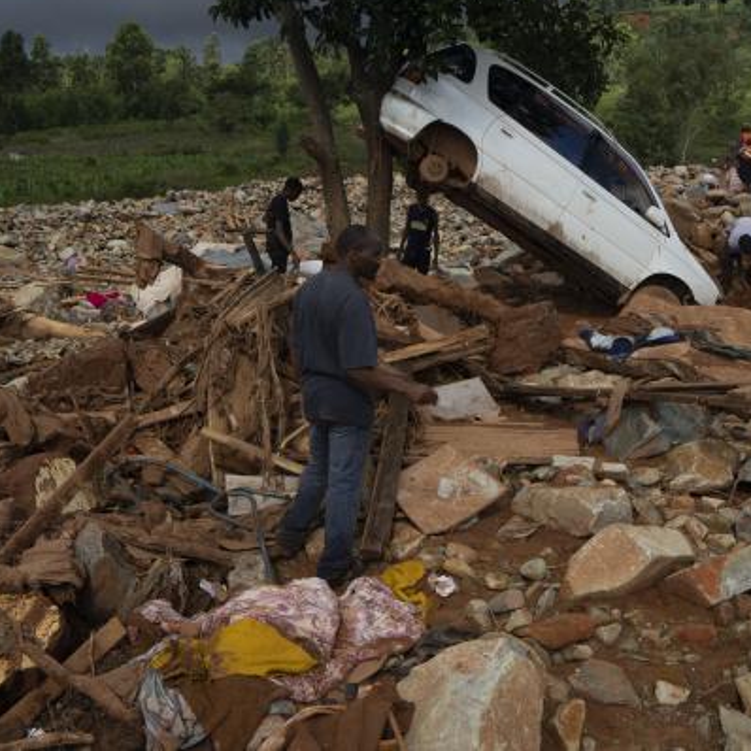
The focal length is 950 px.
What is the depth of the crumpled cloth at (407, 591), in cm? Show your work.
Endpoints: (417, 558), (417, 612)
Physical size ~ 23.4 cm
Apparent size = 612 - 558 = 54 px
Distance = focal length * physical size / apparent size = 950 * 23.4 / 54 = 411.7 cm
